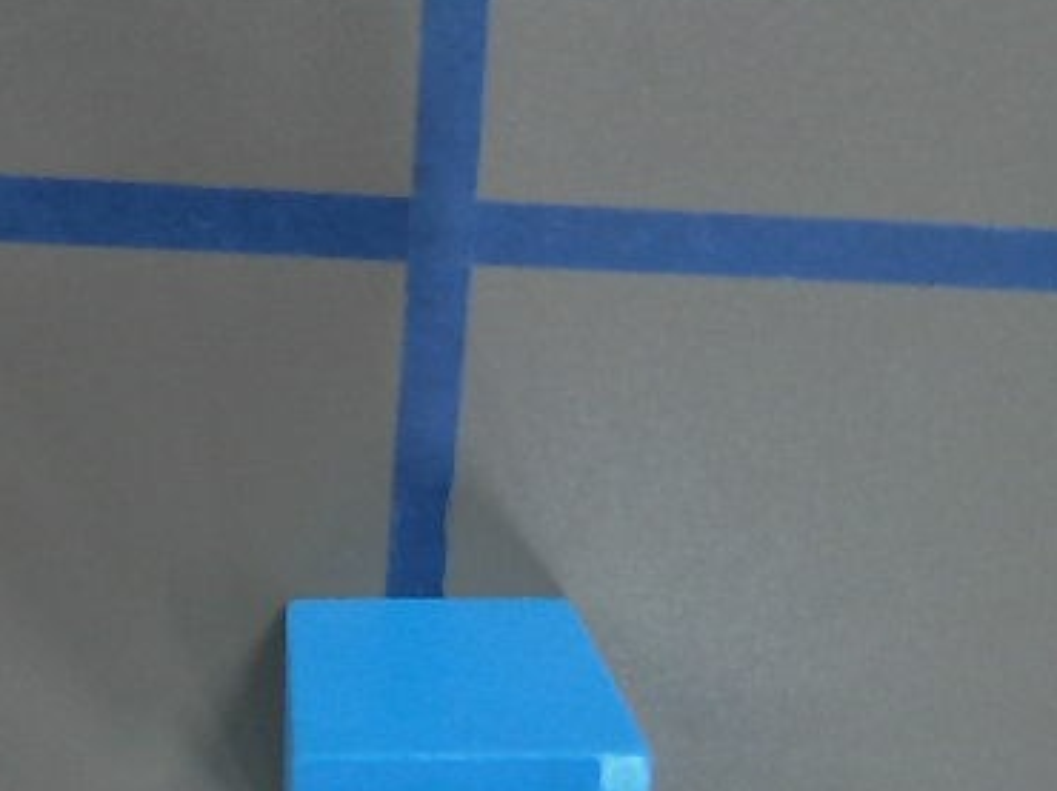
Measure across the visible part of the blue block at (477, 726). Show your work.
Actual size ≈ 4.8 cm
Edges: (287, 726), (638, 726)
Size in pixels = 638 - 287 = 351 px
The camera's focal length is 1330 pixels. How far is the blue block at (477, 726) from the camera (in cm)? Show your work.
Distance from the camera = focal length * actual size / size in pixels = 1330 * 4.8 / 351 = 18.2 cm
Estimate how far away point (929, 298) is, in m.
0.215
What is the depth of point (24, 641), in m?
0.218
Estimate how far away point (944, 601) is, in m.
0.231
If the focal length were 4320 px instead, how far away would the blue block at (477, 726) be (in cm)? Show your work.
Distance from the camera = focal length * actual size / size in pixels = 4320 * 4.8 / 351 = 59.1 cm
